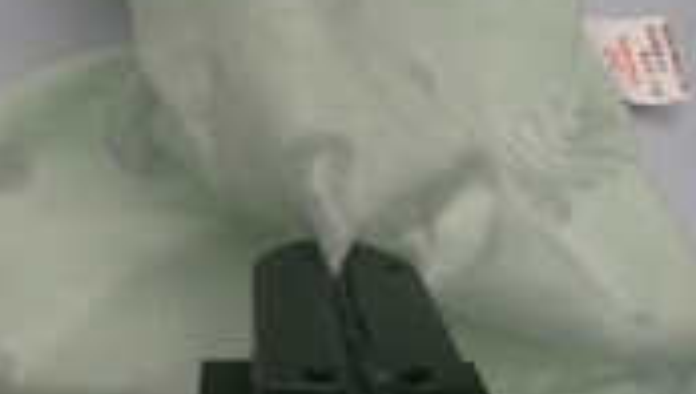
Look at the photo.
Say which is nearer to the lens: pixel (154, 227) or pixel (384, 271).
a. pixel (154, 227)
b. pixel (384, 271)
b. pixel (384, 271)
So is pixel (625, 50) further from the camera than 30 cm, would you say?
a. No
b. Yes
a. No
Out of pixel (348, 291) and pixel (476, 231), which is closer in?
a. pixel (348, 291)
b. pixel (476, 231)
a. pixel (348, 291)
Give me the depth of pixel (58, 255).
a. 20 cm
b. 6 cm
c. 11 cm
c. 11 cm
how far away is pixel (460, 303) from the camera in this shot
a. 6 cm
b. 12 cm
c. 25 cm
b. 12 cm
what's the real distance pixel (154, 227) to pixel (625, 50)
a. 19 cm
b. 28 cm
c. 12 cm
c. 12 cm
